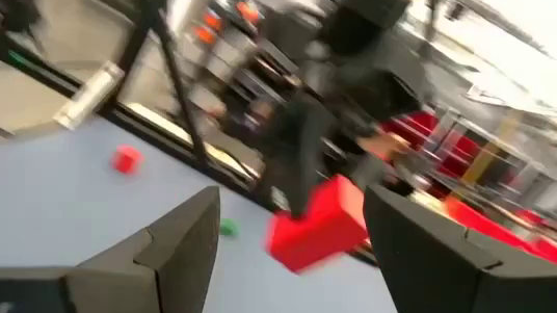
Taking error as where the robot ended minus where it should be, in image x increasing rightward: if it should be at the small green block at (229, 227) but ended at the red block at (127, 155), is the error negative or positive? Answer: negative
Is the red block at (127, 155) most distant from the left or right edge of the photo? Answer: right
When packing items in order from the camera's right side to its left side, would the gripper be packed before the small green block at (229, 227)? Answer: yes
